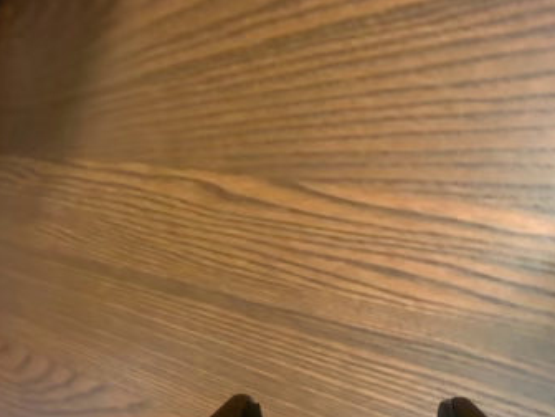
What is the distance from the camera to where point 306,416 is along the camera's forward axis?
0.302 meters

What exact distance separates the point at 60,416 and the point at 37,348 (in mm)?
58

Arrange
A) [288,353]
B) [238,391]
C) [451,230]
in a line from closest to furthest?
[451,230] → [288,353] → [238,391]

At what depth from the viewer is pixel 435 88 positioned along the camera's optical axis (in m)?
0.251

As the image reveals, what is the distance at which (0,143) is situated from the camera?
0.484 metres

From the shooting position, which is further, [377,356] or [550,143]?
[377,356]

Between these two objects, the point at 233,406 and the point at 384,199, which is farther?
the point at 384,199

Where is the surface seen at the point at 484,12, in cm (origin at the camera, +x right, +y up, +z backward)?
(9.5, 8.9, -23.6)

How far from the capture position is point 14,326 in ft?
1.585

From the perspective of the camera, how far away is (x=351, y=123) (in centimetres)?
27.9

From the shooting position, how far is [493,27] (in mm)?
234

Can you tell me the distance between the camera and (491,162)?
0.773 feet

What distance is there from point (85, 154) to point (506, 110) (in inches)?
11.96

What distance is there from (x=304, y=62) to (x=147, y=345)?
22.0 cm

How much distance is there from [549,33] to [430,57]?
5.4cm

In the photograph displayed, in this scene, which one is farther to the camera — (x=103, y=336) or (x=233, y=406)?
(x=103, y=336)

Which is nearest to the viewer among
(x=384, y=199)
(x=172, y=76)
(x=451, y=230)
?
(x=451, y=230)

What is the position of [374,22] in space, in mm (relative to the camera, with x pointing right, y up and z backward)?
(50, 94, -270)

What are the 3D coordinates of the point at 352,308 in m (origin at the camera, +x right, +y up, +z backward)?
(0.041, -0.053, -0.282)

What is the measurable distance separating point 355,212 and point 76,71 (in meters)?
0.253

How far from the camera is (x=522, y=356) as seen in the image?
22.9 cm

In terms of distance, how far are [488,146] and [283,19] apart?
138mm

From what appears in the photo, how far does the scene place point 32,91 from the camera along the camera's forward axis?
453mm
